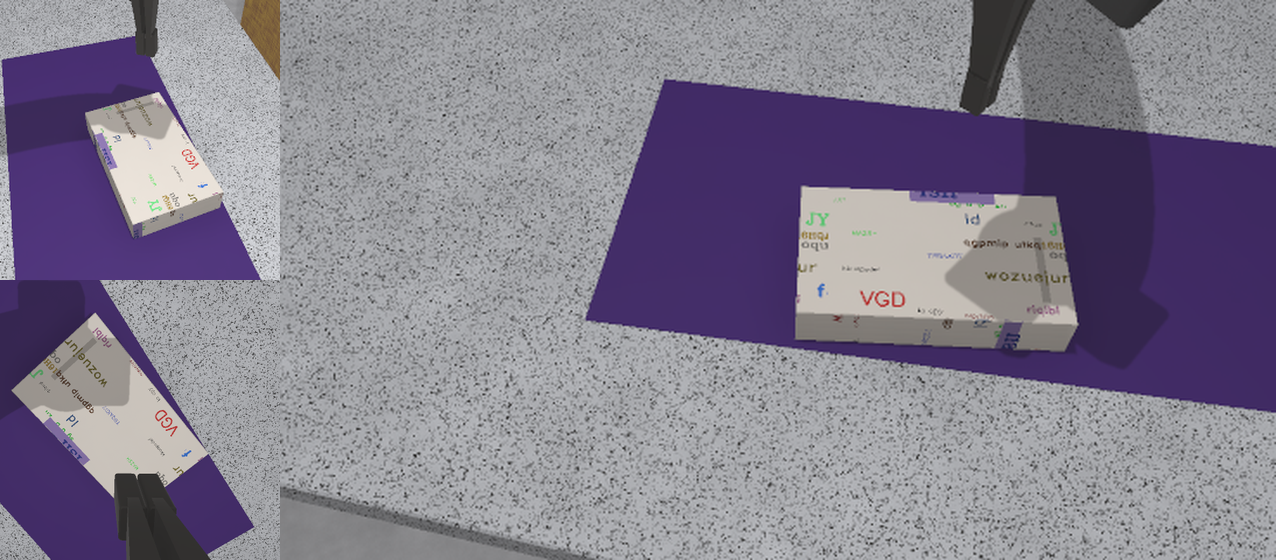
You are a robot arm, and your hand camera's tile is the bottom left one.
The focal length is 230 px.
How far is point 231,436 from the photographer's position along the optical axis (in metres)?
0.33

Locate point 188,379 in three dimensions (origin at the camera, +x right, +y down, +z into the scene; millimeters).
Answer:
(57, -50, 302)

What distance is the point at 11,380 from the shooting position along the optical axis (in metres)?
0.26

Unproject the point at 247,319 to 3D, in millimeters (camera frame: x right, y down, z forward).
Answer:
(123, -118, 299)

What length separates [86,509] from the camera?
1.032 ft

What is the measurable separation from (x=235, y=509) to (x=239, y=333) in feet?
0.77

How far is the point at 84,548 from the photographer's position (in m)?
0.33

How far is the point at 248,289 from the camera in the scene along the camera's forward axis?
0.957ft

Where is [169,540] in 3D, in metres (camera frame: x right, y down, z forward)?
(0.008, 0.033, 0.067)

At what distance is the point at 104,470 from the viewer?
0.875 feet

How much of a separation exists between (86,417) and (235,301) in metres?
0.22

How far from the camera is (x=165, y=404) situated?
263 millimetres

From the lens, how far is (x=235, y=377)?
0.31 metres

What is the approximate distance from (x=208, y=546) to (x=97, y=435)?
0.25 metres

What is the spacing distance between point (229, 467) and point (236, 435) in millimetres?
46

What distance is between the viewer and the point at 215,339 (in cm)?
29.7
